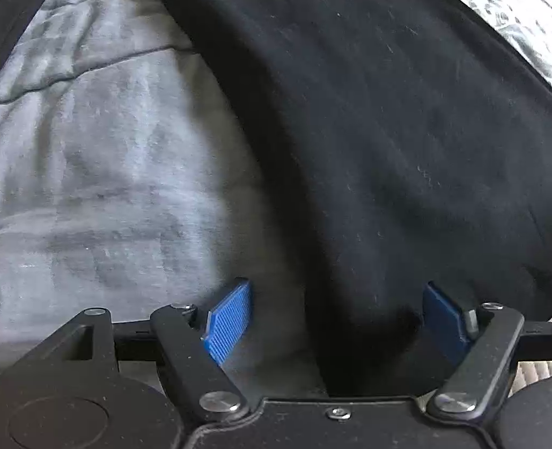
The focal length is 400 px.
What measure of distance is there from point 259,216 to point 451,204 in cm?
9.3

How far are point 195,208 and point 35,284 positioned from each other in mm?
69

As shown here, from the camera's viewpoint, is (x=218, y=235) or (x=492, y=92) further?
(x=492, y=92)

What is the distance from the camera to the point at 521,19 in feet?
1.102

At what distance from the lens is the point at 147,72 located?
0.184m

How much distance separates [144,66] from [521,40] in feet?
1.127

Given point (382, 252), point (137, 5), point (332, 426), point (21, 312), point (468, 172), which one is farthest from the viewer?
point (137, 5)

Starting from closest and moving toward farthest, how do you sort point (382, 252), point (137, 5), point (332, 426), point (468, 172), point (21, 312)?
point (332, 426) < point (21, 312) < point (382, 252) < point (468, 172) < point (137, 5)

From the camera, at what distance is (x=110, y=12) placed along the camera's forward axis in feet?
0.708

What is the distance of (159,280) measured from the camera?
5.33 inches

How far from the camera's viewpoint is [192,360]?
78 mm

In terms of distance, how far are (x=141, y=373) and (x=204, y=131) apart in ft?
0.337

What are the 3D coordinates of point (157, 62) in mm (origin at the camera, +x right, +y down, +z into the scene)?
(-64, -81, 189)

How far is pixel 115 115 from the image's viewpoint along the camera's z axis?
167 millimetres

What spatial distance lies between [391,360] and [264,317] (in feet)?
0.160

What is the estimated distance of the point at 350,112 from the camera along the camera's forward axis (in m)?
0.184

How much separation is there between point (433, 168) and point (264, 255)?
98 mm

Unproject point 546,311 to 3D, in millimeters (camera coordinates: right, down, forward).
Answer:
(133, 47, 164)

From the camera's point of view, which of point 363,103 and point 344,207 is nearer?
point 344,207

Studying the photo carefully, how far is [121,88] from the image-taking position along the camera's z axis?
17.6 centimetres

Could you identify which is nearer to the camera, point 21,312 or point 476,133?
point 21,312

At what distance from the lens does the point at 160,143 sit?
16.3cm

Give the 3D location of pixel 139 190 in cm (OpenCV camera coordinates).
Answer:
(-5.4, -1.2, 15.0)
